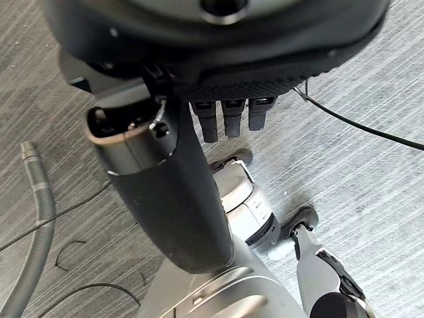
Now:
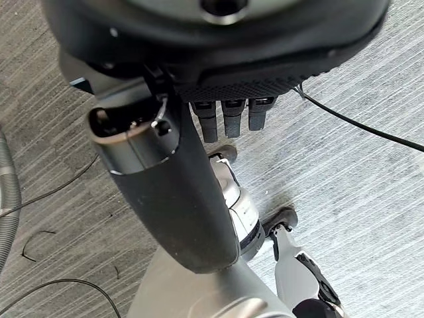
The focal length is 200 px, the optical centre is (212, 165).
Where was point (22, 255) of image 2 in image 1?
[56, 265]
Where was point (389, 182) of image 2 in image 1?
[414, 175]
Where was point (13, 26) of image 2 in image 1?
[42, 54]
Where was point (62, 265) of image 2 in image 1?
[92, 274]
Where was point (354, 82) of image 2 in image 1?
[367, 77]
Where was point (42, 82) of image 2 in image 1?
[71, 104]
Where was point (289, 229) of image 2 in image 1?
[310, 228]
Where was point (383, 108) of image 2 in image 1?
[400, 100]
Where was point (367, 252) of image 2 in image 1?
[396, 249]
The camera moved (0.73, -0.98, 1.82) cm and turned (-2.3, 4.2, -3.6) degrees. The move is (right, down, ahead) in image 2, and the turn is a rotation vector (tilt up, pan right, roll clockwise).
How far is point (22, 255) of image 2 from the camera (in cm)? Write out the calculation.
Same point in image 1: (56, 265)
Lens distortion: small
Without the rotation = (56, 265) rotated by (2.3, -4.2, 3.6) degrees = (28, 250)
Disparity in x = 28 - 22 = 6 px, too small to triangulate
Estimated depth: about 62.7 cm
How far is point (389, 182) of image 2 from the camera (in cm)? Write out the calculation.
Same point in image 1: (414, 175)
Lens distortion: small
Without the rotation = (414, 175) rotated by (2.3, -4.2, 3.6) degrees = (385, 178)
Disparity in x = 385 - 389 = -4 px, too small to triangulate
Estimated depth: about 56.1 cm
